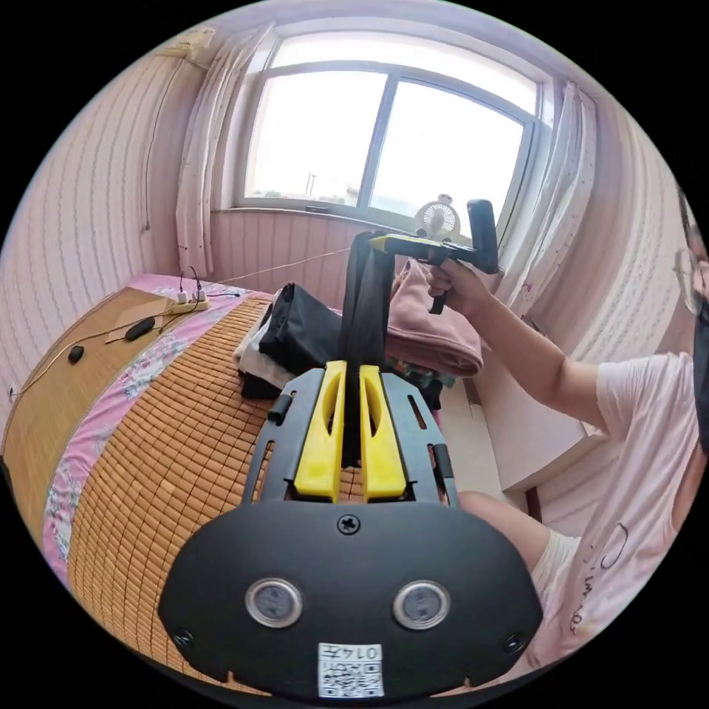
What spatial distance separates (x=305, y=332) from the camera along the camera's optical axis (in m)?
0.53

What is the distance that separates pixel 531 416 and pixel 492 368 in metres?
0.62

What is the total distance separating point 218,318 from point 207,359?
280 millimetres

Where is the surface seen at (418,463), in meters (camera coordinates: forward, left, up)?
(0.068, -0.022, -0.037)

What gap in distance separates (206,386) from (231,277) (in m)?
1.56

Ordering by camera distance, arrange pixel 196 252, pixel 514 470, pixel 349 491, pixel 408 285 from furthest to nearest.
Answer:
pixel 196 252 > pixel 514 470 > pixel 408 285 > pixel 349 491

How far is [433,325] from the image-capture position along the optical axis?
0.48 m

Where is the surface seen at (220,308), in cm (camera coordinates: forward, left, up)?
(88.0, 67.4, 26.0)

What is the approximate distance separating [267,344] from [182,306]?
2.412ft

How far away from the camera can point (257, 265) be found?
156.9cm

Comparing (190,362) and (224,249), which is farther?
(224,249)

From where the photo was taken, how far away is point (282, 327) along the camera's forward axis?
487mm

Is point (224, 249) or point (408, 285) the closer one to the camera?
point (408, 285)

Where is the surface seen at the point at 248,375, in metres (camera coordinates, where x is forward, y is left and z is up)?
(0.550, 0.311, -0.043)

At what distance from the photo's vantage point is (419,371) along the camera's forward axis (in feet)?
1.83

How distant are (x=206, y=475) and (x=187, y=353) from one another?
0.49m

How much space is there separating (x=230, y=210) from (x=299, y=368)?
5.638ft

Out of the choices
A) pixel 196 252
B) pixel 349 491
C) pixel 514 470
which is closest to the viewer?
pixel 349 491

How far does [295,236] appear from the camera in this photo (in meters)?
1.40

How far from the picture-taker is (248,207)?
1.39 metres

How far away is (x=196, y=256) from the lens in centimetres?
130.6

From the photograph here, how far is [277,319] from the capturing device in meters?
0.53

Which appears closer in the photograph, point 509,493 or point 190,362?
point 190,362
